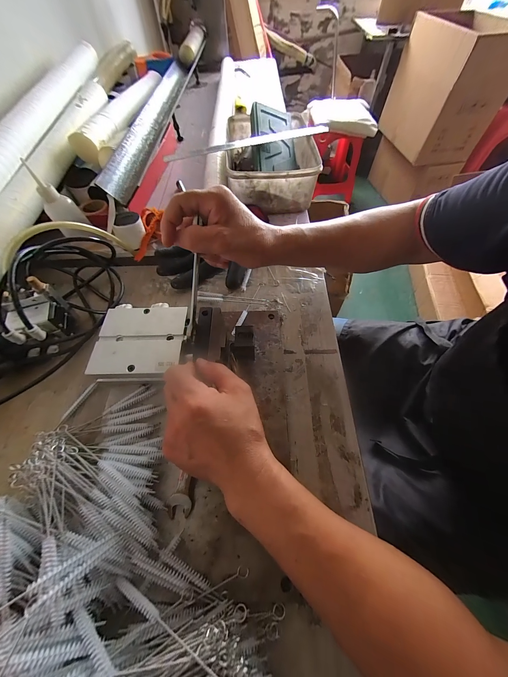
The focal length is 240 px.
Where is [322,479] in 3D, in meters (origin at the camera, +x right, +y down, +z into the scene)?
(0.075, 0.154, 0.257)

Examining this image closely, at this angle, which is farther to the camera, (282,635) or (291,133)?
(291,133)

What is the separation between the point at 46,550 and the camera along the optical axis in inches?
7.18

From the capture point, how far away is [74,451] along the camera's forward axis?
24.8 centimetres

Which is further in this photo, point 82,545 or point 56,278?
point 56,278

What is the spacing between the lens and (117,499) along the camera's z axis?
0.22m

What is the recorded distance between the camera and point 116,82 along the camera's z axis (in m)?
0.85

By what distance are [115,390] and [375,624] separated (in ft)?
1.07

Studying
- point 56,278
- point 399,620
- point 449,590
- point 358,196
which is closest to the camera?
point 399,620

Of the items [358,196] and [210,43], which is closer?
[210,43]

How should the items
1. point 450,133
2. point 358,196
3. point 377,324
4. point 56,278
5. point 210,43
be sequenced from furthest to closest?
point 358,196, point 450,133, point 210,43, point 377,324, point 56,278

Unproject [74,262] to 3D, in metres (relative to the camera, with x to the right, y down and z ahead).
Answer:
(-0.338, -0.143, 0.446)

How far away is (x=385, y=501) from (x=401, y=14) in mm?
2758

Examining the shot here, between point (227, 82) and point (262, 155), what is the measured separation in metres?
0.93

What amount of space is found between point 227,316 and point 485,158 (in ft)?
6.97

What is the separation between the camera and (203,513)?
237 millimetres

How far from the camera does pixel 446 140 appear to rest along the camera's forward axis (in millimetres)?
1331

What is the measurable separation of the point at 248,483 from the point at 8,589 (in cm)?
19.5

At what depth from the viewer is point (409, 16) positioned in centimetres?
154.3

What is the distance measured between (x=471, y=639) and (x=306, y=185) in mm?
554

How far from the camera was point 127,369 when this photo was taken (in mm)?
275

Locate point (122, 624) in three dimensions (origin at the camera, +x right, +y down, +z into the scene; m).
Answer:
(-0.108, 0.235, 0.194)

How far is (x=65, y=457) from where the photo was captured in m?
0.24
